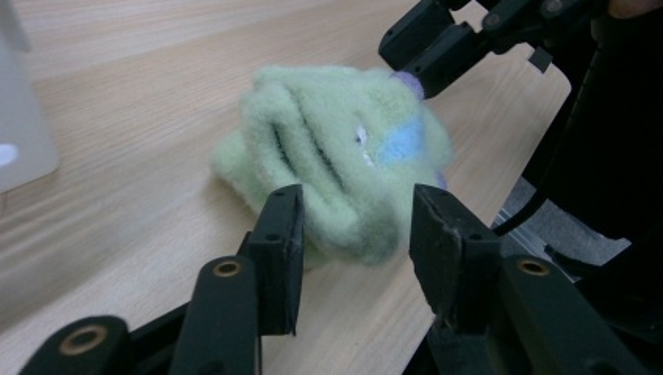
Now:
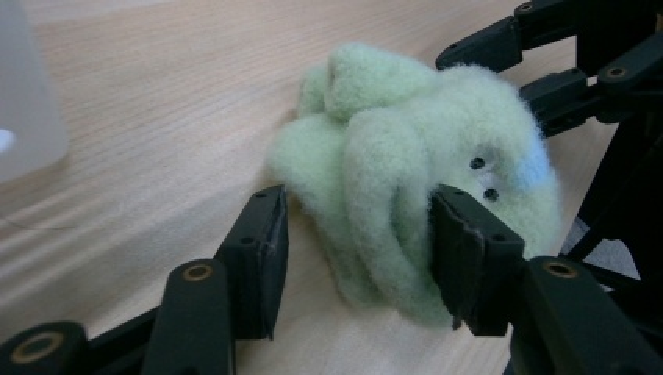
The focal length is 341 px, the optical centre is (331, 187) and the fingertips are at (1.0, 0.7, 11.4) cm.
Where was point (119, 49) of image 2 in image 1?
[98, 91]
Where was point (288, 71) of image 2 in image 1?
[236, 97]
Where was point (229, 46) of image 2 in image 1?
[186, 82]
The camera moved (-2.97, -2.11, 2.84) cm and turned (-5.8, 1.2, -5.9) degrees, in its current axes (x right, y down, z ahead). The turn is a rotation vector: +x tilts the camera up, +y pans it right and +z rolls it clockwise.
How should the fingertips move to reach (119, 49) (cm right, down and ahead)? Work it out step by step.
In image 1: (98, 91)
Lens distortion: small, but the parallax is too slight for a reliable depth
Depth by eye ≈ 11.4 cm
Right of the camera = (x - centre x) · depth / focal length = (119 - 331) · 11.4 / 341 = -7.1 cm
Down from the camera = (y - centre y) · depth / focal length = (49 - 187) · 11.4 / 341 = -4.6 cm
Offset = (right, down, depth) - fingertips = (-7.1, -4.6, 11.4) - (1.0, 0.7, 11.4) = (-8.1, -5.3, 0.0) cm
Between the fingers? no
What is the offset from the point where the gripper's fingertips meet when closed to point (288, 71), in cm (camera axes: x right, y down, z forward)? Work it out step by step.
In image 1: (236, 97)
Lens distortion: small
With the camera's turn undone = (236, 97) rotated by (5.8, -1.2, 5.9) degrees = (237, 48)
Shift in x = 237 - 288 = -51 px
Pixels from centre = 237 - 331 = -94 px
Depth = (focal length · move right - pixels from centre · move ahead) / shift = (341 · (-2.97) - (-94) · 2.84) / (-51) = (-1012.77 - (-266.96)) / (-51) = -745.81 / (-51) = 14.6 cm
Right of the camera = (x - centre x) · depth / focal length = (288 - 331) · 14.6 / 341 = -1.8 cm
Down from the camera = (y - centre y) · depth / focal length = (71 - 187) · 14.6 / 341 = -5.0 cm
Offset = (right, down, depth) - fingertips = (-1.8, -5.0, 14.6) - (1.0, 0.7, 11.4) = (-2.8, -5.7, 3.2) cm
Between the fingers? no
